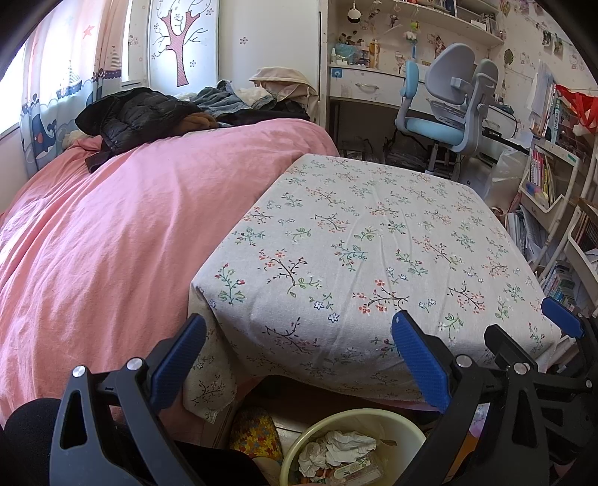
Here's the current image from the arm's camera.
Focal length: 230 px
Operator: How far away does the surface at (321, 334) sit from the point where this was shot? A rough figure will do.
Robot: 8 in
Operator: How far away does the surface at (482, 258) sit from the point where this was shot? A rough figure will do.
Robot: 11 in
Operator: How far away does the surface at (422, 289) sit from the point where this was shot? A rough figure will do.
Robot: 9 in
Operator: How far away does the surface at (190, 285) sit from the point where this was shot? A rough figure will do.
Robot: 9 in
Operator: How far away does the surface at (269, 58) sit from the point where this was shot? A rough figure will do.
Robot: 37 in
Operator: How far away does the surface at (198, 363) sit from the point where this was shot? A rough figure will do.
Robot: 9 in
